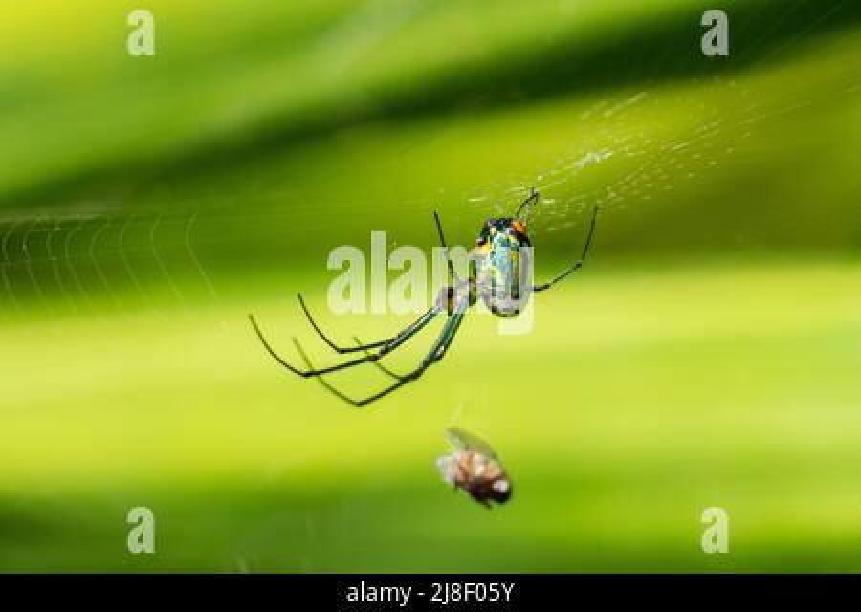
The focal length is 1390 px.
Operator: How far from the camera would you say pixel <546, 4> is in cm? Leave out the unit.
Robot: 5.7
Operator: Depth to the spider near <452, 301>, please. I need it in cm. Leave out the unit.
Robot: 6.9
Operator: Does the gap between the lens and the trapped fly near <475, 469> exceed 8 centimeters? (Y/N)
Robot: N
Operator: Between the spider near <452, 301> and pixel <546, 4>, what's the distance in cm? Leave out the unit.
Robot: 1.7
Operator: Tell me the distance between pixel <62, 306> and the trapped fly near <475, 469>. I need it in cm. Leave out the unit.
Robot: 1.9
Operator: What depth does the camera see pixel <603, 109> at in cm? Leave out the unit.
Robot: 5.7
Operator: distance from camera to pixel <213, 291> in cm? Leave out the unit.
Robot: 5.9
